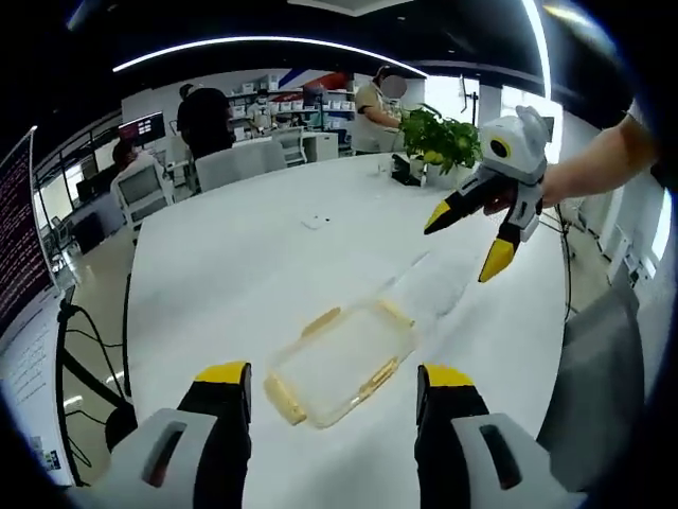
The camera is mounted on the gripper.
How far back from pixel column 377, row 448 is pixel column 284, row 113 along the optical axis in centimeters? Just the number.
425.3

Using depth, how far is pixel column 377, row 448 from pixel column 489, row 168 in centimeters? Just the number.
34.6

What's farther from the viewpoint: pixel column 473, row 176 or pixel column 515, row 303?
pixel column 515, row 303

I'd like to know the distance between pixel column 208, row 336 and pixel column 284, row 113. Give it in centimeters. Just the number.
563.6

